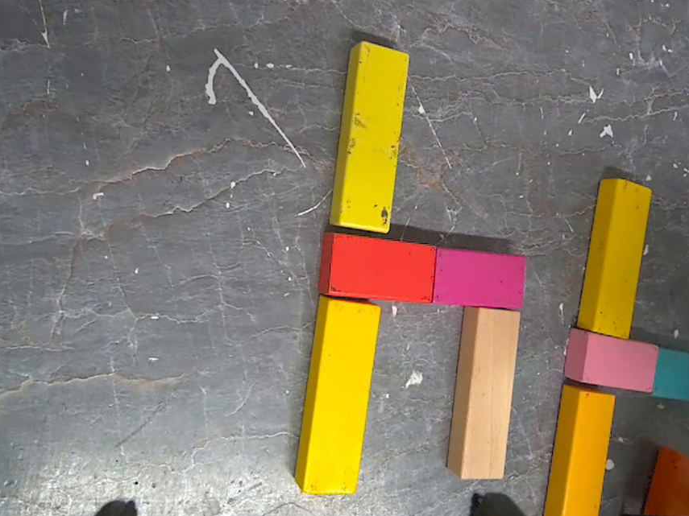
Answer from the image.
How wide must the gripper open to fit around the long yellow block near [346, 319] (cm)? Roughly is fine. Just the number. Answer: 3
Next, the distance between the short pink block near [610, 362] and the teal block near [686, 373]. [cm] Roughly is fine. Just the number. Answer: 7
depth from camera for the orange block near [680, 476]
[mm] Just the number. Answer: 353
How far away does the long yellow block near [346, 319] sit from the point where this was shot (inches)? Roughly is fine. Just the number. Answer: 11
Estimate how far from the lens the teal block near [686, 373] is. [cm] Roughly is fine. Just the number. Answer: 35
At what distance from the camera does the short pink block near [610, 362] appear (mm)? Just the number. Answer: 330
